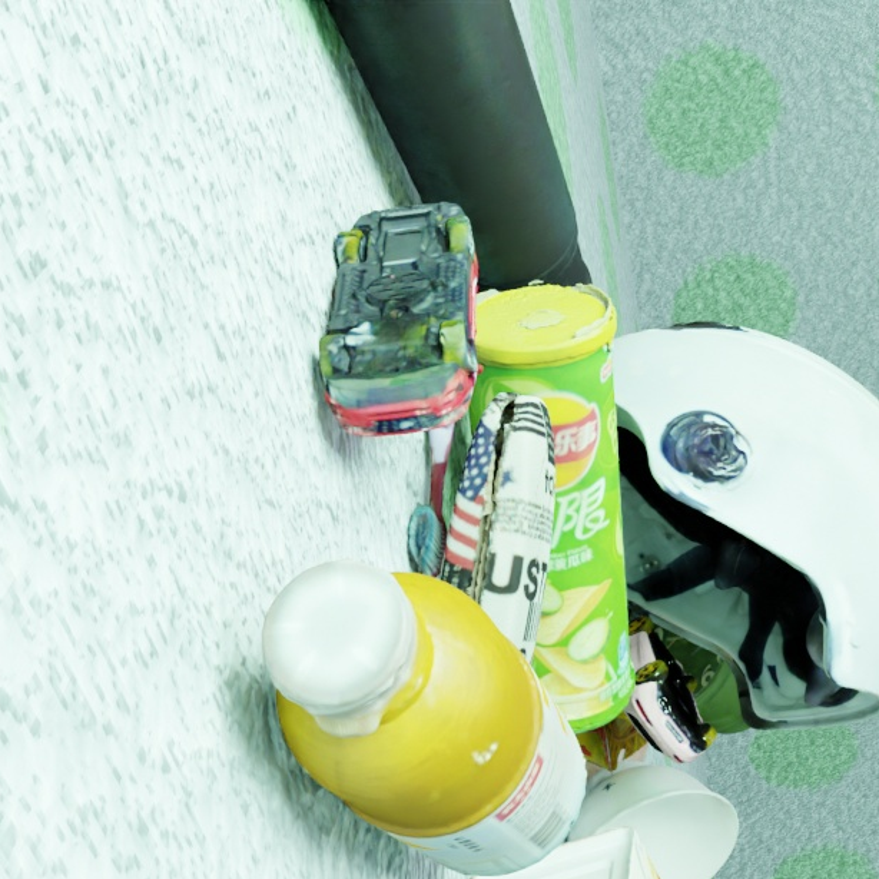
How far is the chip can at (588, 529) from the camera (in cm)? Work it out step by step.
Opposite edges: (554, 284), (576, 732)
Real span across the view ≈ 21.5 cm
Apparent span = √((576 − 554)² + (732 − 284)²) = 449 px
Focal length ≈ 1310 px
Depth = focal length × real span / apparent span = 1310 × 21.5 / 449 = 62.7 cm
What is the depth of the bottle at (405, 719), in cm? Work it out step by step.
Opposite edges: (288, 582), (556, 848)
Real span across the view ≈ 11.3 cm
Apparent span = √((556 − 288)² + (848 − 582)²) = 378 px
Depth = focal length × real span / apparent span = 1310 × 11.3 / 378 = 39.2 cm
